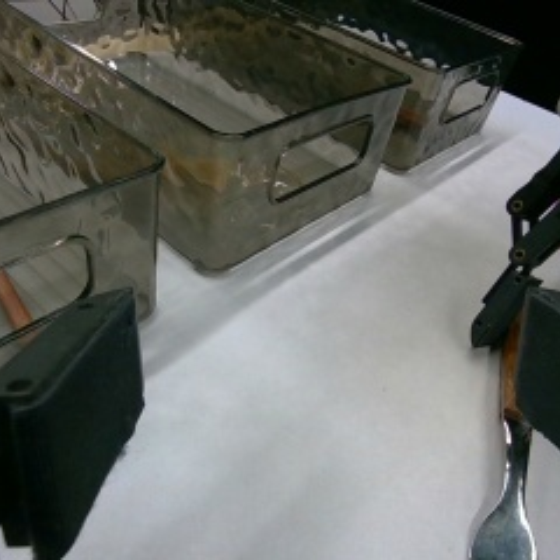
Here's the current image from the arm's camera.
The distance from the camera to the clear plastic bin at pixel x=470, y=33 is forty-three centimetres.
